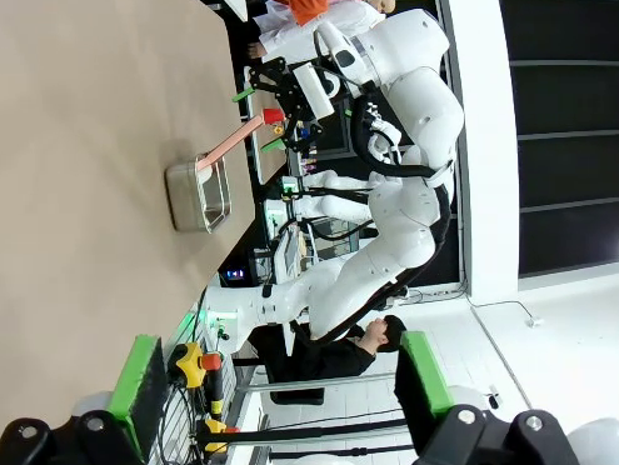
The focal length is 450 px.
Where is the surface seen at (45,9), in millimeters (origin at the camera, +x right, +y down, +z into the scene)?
(-263, -226, 365)

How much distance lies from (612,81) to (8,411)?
19.561ft

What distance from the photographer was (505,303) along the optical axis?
4.84m

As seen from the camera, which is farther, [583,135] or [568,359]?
[583,135]

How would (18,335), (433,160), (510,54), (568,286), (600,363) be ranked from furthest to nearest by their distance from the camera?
(568,286) > (510,54) > (600,363) > (433,160) > (18,335)

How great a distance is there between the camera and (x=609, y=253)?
5.00m

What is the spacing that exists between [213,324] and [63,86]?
87.3 centimetres

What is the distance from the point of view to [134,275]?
53.2cm

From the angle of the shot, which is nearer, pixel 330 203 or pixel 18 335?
pixel 18 335

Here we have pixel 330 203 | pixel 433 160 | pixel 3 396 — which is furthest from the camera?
pixel 330 203

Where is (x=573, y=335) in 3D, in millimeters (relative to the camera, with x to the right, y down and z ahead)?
(2717, 1061, 4052)

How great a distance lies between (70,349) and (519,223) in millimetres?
5226

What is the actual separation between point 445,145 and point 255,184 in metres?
1.59

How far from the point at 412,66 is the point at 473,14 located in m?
4.36

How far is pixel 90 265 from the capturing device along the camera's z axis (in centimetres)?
43.3

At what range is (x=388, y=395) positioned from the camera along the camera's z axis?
353.0 centimetres

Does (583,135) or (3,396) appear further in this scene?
(583,135)

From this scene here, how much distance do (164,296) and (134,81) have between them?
30.9 cm

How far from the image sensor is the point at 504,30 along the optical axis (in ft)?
13.86

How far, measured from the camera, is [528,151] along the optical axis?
182.44 inches

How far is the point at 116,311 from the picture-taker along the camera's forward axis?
1.563 feet

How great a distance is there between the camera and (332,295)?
3.673 ft

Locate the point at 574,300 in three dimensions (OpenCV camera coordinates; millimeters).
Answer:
(3080, 797, 4623)
